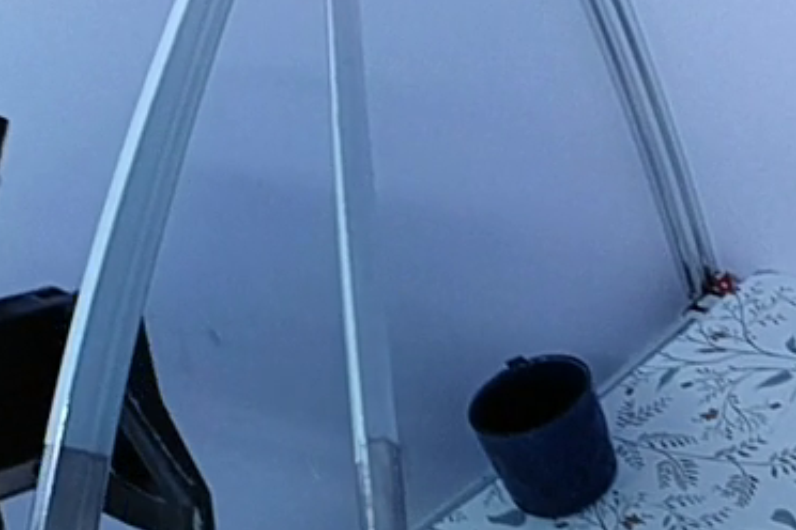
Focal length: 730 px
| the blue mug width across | 0.084 meters. |
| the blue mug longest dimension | 0.120 meters. |
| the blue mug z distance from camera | 0.475 meters. |
